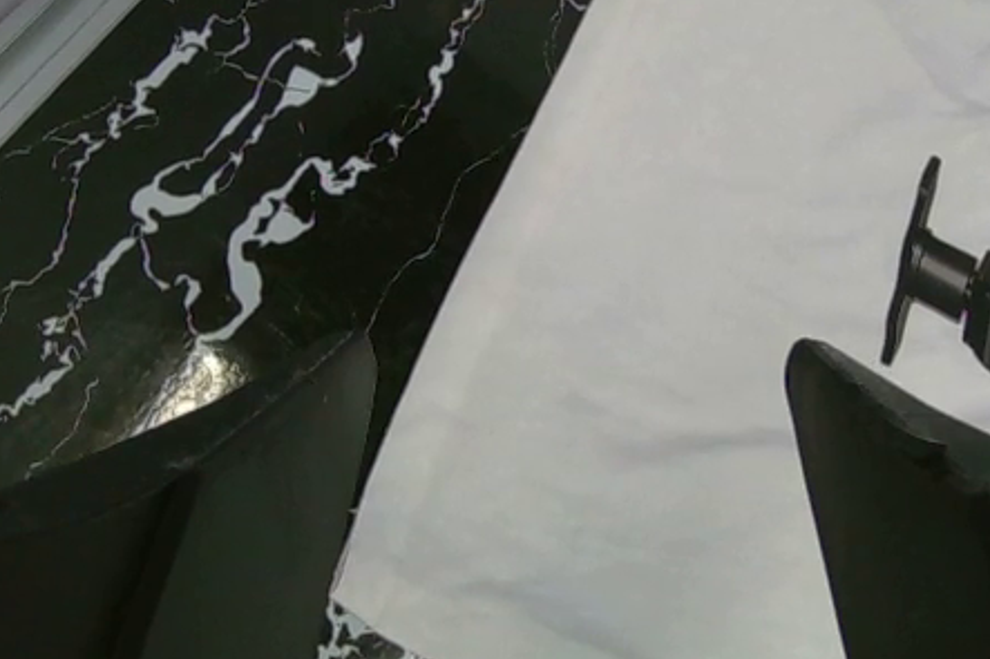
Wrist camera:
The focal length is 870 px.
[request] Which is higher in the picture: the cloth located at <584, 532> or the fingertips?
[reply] the fingertips
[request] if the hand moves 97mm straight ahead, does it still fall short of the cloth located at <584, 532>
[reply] no
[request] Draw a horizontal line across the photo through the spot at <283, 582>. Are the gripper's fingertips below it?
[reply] no
